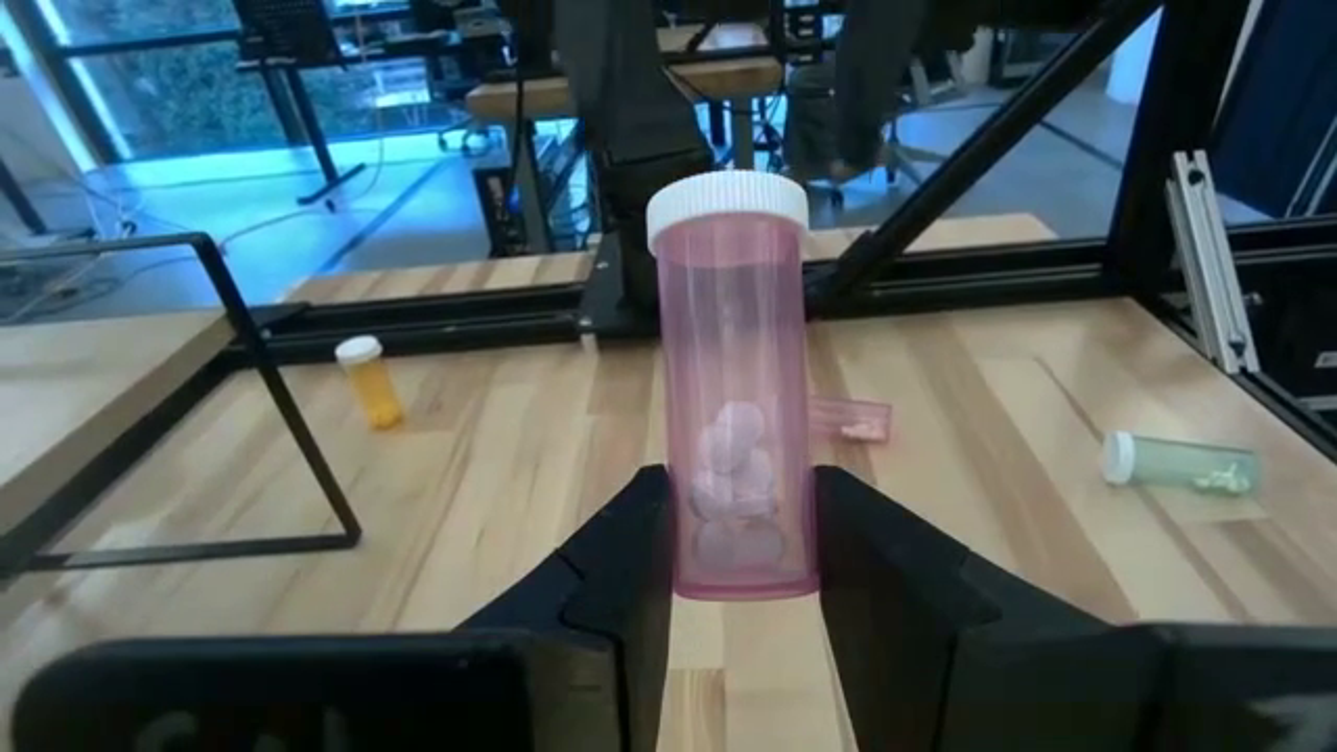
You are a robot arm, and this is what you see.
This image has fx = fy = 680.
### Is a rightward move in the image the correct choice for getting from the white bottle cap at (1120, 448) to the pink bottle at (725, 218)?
no

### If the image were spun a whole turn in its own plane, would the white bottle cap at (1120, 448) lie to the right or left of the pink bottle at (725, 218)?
right

